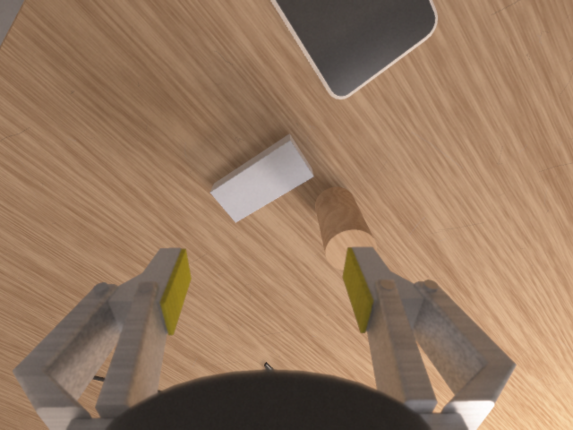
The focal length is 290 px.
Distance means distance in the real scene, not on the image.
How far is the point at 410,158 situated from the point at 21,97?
10.59 inches

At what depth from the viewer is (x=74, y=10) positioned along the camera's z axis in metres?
0.164

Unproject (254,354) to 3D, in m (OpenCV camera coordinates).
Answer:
(-0.036, 0.155, 0.322)

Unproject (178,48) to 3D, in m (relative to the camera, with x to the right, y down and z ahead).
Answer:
(-0.066, -0.101, 0.175)

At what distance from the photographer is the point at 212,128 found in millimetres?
200

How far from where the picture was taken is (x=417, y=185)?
22.5 centimetres

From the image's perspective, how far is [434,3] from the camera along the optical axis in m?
0.169

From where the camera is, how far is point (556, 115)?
201 mm

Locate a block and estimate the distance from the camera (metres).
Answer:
(262, 179), 0.201 metres

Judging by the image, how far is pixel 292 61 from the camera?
0.181 meters

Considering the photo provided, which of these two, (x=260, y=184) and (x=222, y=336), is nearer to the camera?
(x=260, y=184)

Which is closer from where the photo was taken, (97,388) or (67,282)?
(67,282)

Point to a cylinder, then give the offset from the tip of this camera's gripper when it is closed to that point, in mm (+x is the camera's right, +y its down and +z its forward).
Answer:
[341, 225], offset (41, -15, 51)

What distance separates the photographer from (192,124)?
7.79 inches

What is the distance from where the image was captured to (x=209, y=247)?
24.9 cm

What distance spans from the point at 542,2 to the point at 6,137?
0.349m

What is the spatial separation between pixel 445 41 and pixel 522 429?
0.498m

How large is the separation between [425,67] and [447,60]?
0.041 feet
